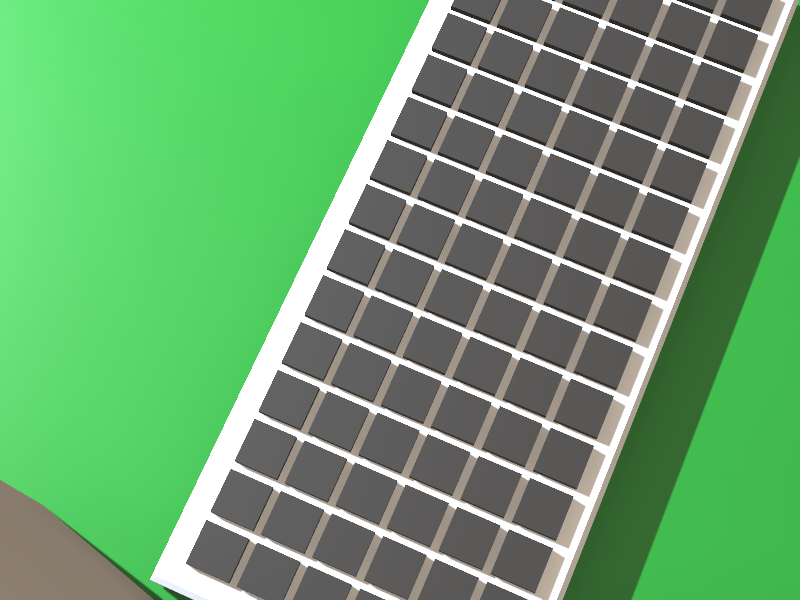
From the look of it, the keyboard at (x=480, y=306) is 19.2 inches from the camera.
The surface at (x=735, y=68) lies at roughly 20.2 inches from the camera.
In camera coordinates, the surface at (x=305, y=269) has a depth of 19.4 inches.
The surface at (x=208, y=459) lies at roughly 18.6 inches from the camera.
The depth of the surface at (x=668, y=523) is 18.8 inches.
Seen from the camera, the surface at (x=386, y=436) lies at a depth of 18.5 inches.
In the real scene, the surface at (x=386, y=436) and the keyboard at (x=480, y=306) are separated by 2.3 inches, point to point.
As the crow flies, the surface at (x=436, y=13) to the surface at (x=668, y=523) is 8.2 inches.
